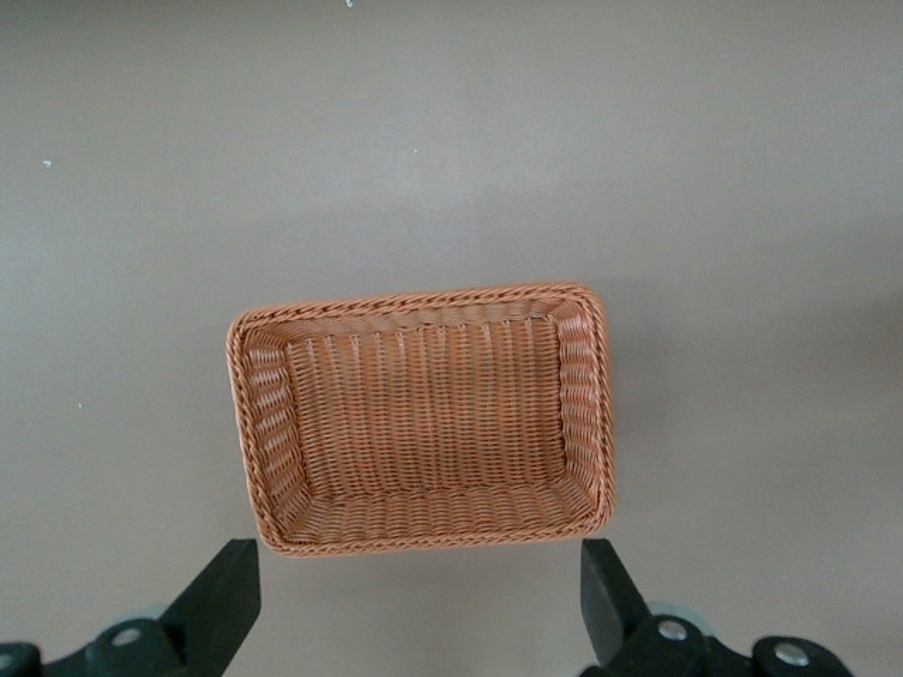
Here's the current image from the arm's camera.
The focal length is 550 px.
The width across the brown basket works out to 243 millimetres.
Physically, the brown basket is about 342 millimetres in length.
